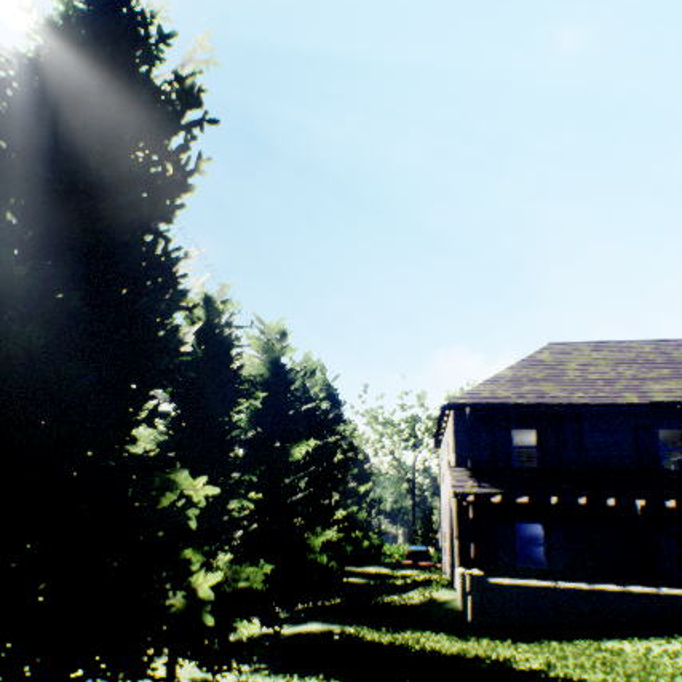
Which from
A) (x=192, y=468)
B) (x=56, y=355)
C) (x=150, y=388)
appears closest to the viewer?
(x=56, y=355)

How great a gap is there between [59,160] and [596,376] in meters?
21.2

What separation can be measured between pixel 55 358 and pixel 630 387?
20895 millimetres

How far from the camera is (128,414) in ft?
21.7

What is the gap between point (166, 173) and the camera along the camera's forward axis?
7.90m

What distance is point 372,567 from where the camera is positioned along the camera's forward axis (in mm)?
31885

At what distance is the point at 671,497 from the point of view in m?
17.2

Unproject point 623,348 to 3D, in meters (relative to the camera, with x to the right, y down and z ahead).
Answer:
(12.98, 0.53, 24.71)

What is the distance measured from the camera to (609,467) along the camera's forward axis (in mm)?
18923

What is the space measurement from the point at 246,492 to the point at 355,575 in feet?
52.3

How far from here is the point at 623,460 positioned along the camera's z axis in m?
19.0

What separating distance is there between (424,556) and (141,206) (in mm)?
38378

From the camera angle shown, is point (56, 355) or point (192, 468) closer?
point (56, 355)

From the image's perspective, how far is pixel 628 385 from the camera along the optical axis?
20.8 metres

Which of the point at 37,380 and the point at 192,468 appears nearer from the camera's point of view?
the point at 37,380

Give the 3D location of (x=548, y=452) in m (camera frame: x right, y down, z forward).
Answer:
(7.68, 4.27, 19.34)

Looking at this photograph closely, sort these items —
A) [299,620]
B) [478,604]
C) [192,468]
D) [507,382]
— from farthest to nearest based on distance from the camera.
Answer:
[507,382]
[299,620]
[478,604]
[192,468]

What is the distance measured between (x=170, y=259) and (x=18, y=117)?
99.3 inches

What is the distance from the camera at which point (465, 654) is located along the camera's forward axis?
11280 mm

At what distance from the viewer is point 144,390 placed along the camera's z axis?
663 centimetres

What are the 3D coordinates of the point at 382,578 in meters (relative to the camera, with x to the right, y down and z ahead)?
(2.16, 12.74, 26.30)

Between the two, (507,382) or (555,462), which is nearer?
(555,462)

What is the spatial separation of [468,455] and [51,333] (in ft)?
54.9
